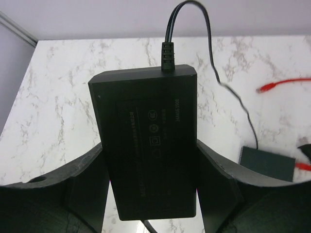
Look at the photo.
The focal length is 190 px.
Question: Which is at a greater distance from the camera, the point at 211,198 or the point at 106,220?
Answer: That's the point at 106,220.

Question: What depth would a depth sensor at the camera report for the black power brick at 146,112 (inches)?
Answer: I'd estimate 4.2in.

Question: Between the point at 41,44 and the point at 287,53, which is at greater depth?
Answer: The point at 41,44 is the farther one.

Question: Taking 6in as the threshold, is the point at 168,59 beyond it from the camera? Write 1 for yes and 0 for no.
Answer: 0

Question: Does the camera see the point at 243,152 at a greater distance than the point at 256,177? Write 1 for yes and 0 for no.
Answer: 1

